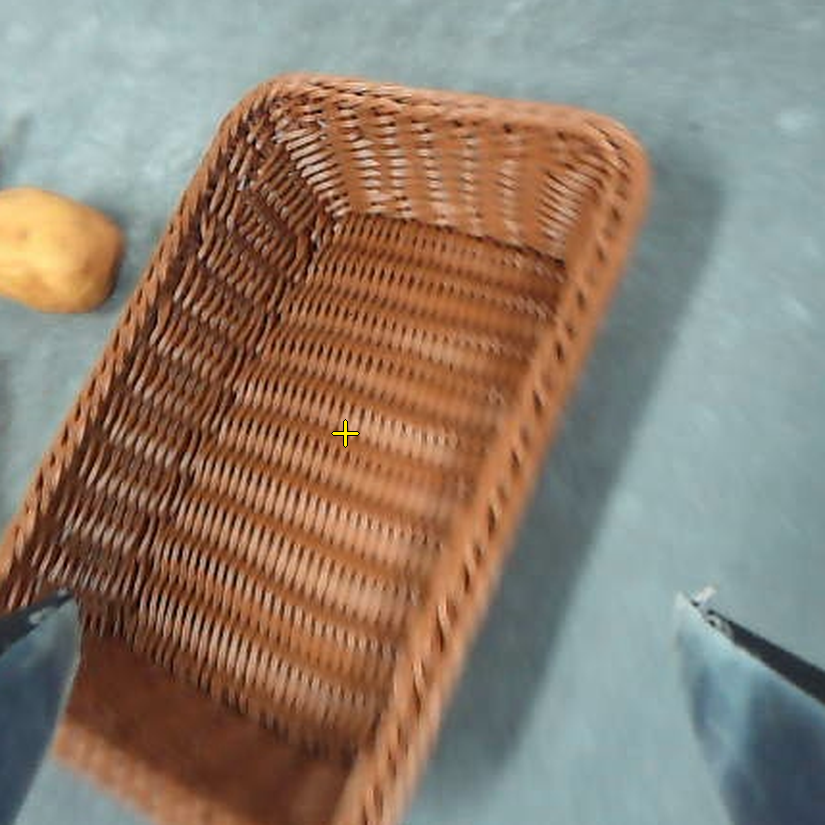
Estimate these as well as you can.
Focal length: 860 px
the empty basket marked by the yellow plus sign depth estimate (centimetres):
37.4
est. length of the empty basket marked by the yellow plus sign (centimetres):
28.8
